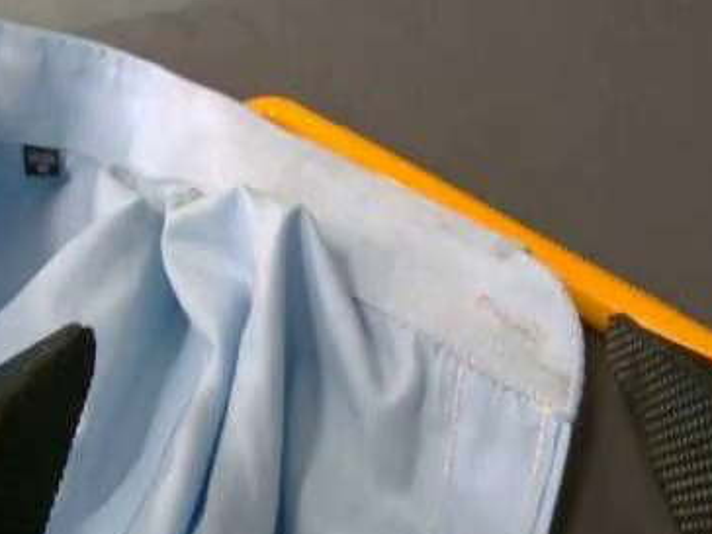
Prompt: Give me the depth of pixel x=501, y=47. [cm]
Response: 26.3 cm

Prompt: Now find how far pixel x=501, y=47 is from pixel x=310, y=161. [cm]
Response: 10.2 cm

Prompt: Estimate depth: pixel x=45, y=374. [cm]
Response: 9.6 cm

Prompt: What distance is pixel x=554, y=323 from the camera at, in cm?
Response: 16.3 cm

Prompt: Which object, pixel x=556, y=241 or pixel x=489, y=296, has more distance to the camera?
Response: pixel x=556, y=241

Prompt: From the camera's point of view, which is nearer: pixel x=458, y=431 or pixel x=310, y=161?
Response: pixel x=458, y=431

